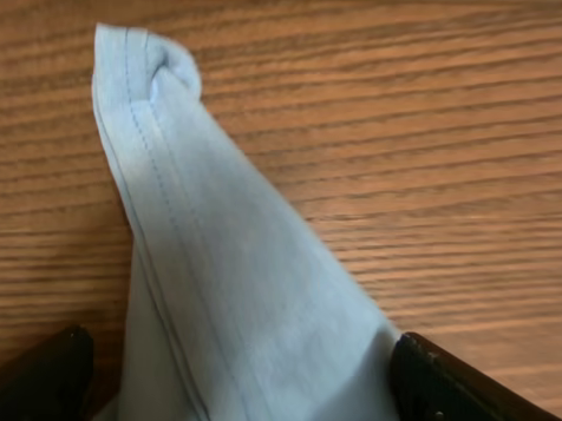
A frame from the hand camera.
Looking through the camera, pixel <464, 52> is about 15 centimeters away.
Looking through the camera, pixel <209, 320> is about 11 centimeters away.
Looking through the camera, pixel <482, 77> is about 15 centimeters away.
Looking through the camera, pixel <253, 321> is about 11 centimeters away.
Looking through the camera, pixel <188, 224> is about 11 centimeters away.
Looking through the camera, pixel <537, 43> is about 15 centimeters away.
